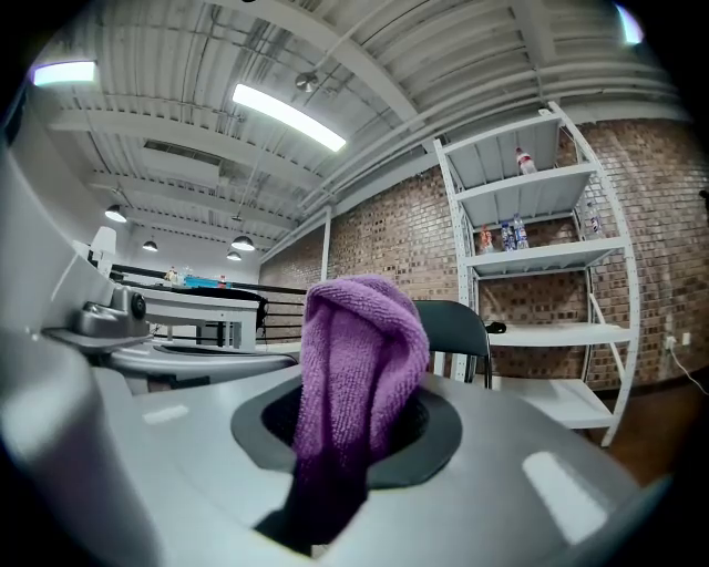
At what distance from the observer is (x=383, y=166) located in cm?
225.0

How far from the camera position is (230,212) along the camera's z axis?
120.44 inches

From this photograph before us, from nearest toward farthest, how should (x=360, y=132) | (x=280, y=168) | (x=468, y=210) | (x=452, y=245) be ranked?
(x=468, y=210) → (x=452, y=245) → (x=360, y=132) → (x=280, y=168)

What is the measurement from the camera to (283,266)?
4.55 m

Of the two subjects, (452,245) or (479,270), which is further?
(452,245)

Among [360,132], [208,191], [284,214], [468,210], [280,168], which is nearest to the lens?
[468,210]

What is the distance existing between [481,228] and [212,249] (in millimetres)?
6823

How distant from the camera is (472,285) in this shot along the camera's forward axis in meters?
1.24

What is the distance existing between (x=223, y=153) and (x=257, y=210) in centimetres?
202.5

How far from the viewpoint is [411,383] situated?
0.06 metres

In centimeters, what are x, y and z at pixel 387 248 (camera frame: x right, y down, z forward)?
(43.9, -39.3, 204.3)

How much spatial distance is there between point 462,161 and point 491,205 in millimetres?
439

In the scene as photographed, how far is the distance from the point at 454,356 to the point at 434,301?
1.05 metres

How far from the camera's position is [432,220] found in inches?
64.34

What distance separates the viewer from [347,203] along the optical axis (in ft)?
9.05

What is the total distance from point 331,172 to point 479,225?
239.4 centimetres

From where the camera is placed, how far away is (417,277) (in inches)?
67.04

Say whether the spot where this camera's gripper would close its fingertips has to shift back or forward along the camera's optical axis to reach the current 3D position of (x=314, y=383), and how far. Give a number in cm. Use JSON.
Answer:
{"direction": "back", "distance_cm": 4.1}

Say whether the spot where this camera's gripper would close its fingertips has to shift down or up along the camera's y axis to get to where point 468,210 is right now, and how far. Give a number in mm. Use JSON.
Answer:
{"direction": "up", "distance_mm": 551}

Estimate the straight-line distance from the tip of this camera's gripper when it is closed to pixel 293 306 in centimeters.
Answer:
285.9

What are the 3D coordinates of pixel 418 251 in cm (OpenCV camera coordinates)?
(71.5, -30.4, 172.6)

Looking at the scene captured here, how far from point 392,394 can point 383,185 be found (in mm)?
2608

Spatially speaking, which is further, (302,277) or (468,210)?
(302,277)

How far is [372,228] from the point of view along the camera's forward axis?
89.01 inches

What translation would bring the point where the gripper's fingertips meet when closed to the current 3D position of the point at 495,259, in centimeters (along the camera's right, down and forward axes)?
(75.0, -15.8, 60.1)

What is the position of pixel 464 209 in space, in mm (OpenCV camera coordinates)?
(801, -499, 1009)

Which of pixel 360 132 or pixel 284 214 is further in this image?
pixel 284 214
